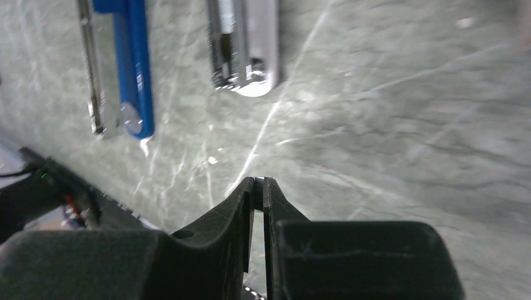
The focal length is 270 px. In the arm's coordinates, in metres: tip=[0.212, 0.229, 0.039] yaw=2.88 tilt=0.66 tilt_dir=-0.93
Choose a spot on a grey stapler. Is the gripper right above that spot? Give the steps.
Grey stapler: at (242, 19)
Going straight down, the gripper lands at: (287, 158)
Gap right in the image ≈ -0.010 m
Gap up in the image ≈ 0.081 m
Image right, in the arm's axes = (cos(yaw), sin(yaw)) = (cos(2.88), sin(2.88)) = (-0.966, 0.259)
Image up, in the arm's axes = (-sin(yaw), cos(yaw)) = (-0.259, -0.966)
Move = gap right × image right + gap up × image up = -0.010 × (-0.966, 0.259) + 0.081 × (-0.259, -0.966) = (-0.011, -0.081) m
Goal = tip + move = (0.212, 0.229) + (-0.011, -0.081) = (0.201, 0.148) m
Distance to move = √((-0.011)² + (-0.081)²) = 0.082 m
Lined up (within 0.02 m)? 0.082 ≥ 0.02, so no
